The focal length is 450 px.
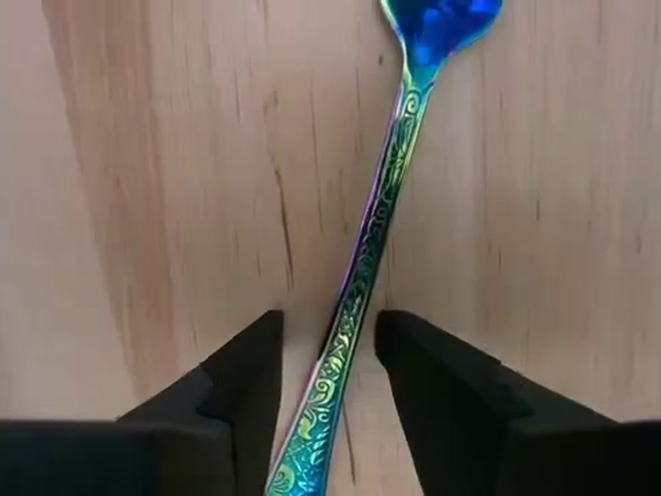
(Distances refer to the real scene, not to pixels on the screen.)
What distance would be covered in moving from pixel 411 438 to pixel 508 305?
0.120ft

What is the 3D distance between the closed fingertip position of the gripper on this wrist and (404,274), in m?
0.022

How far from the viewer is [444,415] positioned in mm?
73

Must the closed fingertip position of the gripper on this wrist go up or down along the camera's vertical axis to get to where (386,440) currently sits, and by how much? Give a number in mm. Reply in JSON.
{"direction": "down", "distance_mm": 27}

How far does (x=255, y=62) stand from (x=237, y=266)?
4.3 centimetres

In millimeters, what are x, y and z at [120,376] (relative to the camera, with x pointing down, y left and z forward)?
(32, 52, 106)

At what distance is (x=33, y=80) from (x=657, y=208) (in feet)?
0.434

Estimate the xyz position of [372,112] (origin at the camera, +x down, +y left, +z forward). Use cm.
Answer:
(-2.7, -0.8, 9.1)

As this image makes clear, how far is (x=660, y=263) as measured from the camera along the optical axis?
100 mm

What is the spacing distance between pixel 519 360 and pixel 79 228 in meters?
0.105

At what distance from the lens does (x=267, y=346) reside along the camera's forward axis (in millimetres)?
82

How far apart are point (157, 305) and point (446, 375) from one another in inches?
2.59

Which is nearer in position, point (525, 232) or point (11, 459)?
point (11, 459)

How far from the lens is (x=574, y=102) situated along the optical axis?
0.091m

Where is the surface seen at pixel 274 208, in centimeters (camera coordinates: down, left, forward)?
(-0.8, 1.2, 9.6)

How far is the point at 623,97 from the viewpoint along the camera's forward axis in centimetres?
9.1

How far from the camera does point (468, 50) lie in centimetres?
8.8

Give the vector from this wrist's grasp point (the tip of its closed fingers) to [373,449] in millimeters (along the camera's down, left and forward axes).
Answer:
(30, -8, 0)

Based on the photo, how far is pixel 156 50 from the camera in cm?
8.7

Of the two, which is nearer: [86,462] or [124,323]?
[86,462]

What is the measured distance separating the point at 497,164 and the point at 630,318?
0.154 ft

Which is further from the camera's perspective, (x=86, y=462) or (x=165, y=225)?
(x=165, y=225)

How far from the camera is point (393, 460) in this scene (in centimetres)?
11.1

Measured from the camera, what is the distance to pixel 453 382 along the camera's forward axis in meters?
0.070

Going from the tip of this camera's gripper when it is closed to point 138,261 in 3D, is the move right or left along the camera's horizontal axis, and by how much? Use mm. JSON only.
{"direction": "left", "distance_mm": 46}
